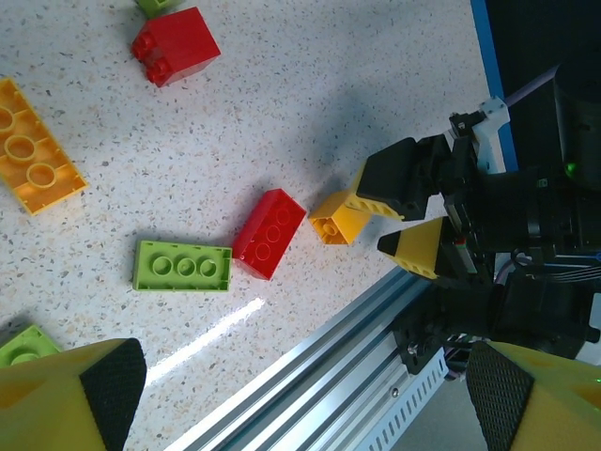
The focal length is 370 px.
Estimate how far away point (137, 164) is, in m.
0.239
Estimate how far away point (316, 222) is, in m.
0.327
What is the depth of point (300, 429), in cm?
31.5
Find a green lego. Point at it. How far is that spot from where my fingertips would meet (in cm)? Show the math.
Where the fingertips would meet: pixel (305, 359), depth ~ 9.3 cm
Green lego: pixel (172, 267), depth ~ 23.9 cm
Ahead = object depth - fingertip depth = 23.9 - 9.3 = 14.6 cm
Right of the fingertips ~ -8.5 cm
Down from the fingertips ~ -0.7 cm
Total distance = sqrt(ahead**2 + right**2 + down**2) = sqrt(14.6**2 + (-8.5)**2 + (-0.7)**2) = 16.9 cm
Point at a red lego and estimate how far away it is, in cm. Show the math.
Location: (176, 46)
Edge pixels: (142, 61), (207, 28)
Size in the image = sqrt((207 - 142)**2 + (61 - 28)**2) = 73 px
True size ~ 4.7 cm
Depth = focal length * true size / size in the image = 370 * 4.7 / 73 = 23.8 cm
